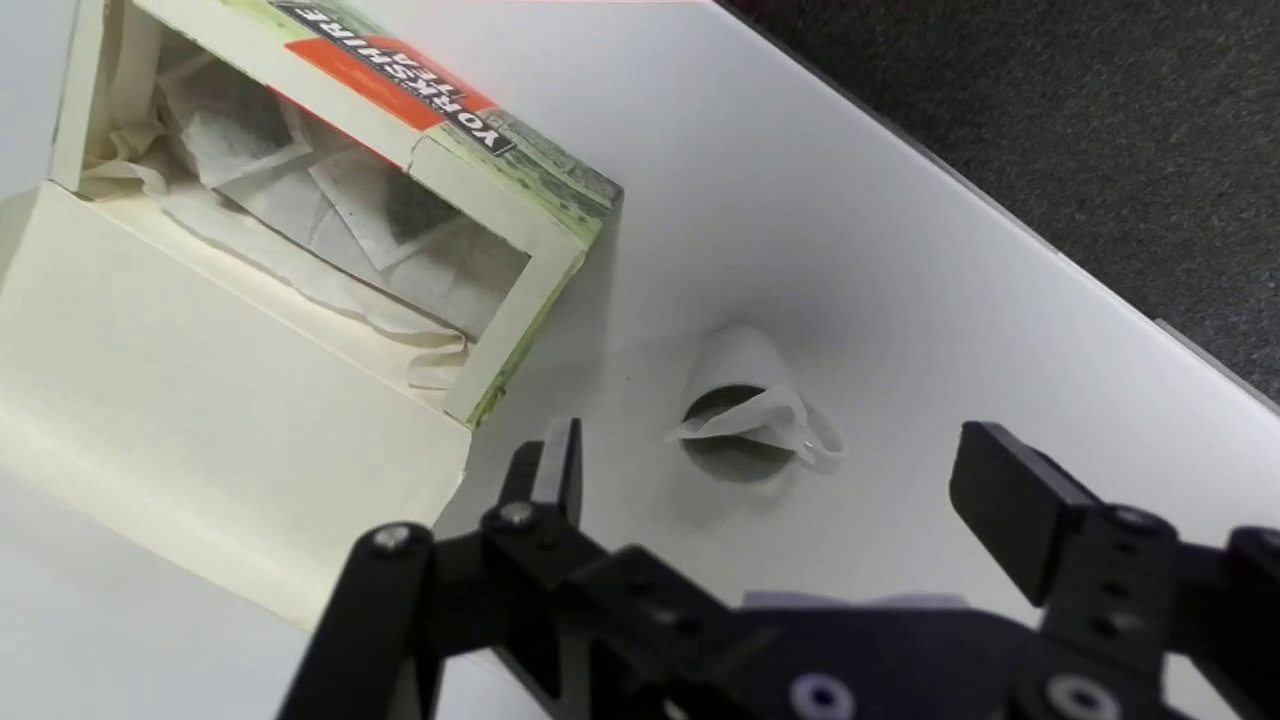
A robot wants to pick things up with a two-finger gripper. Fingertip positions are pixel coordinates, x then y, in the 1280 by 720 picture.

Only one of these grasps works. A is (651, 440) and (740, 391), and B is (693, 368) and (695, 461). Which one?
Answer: B

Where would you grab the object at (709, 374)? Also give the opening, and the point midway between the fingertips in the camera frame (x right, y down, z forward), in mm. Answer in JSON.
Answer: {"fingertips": [[737, 454], [815, 366]], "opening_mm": 68, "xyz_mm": [70, 26, 383]}

